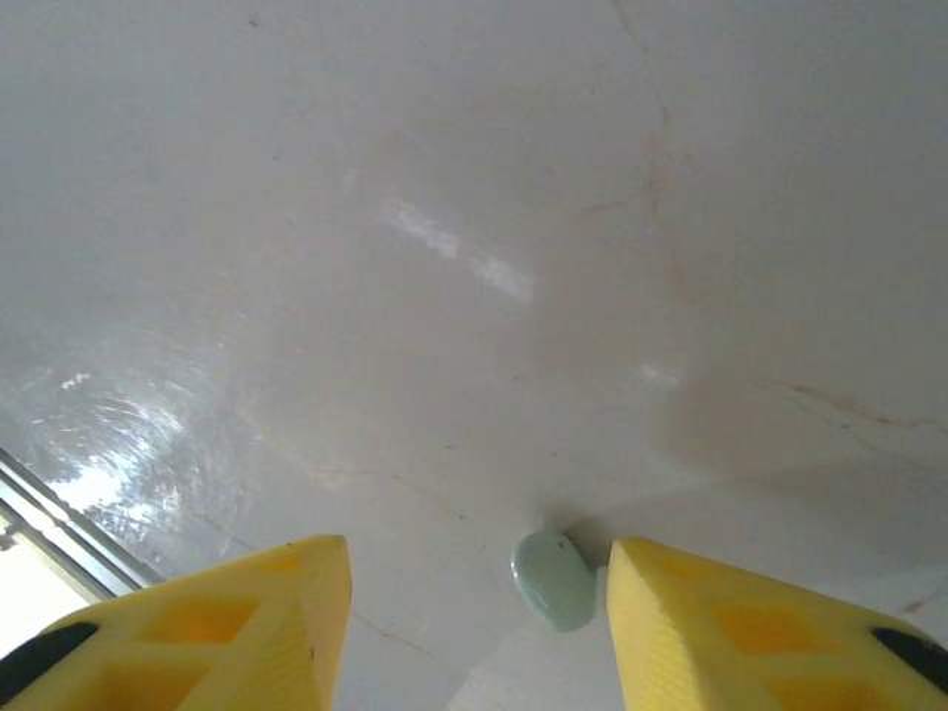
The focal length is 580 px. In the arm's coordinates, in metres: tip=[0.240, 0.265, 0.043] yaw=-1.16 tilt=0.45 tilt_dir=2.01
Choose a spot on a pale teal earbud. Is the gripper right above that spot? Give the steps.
Pale teal earbud: at (556, 581)
Going straight down, the gripper lands at: (543, 459)
Gap right in the picture ≈ 0.008 m
Gap up in the picture ≈ -0.022 m
Picture right, in the arm's axes = (cos(yaw), sin(yaw)) = (cos(-1.16), sin(-1.16)) = (0.399, -0.917)
Picture up, in the arm's axes = (-sin(yaw), cos(yaw)) = (0.917, 0.399)
Move = gap right × picture right + gap up × picture up = 0.008 × (0.399, -0.917) + (-0.022) × (0.917, 0.399) = (-0.017, -0.016) m
Goal = tip + move = (0.240, 0.265) + (-0.017, -0.016) = (0.223, 0.249) m
Distance to move = √((-0.017)² + (-0.016)²) = 0.023 m
Lined up (within 0.02 m)? 0.023 ≥ 0.02, so no
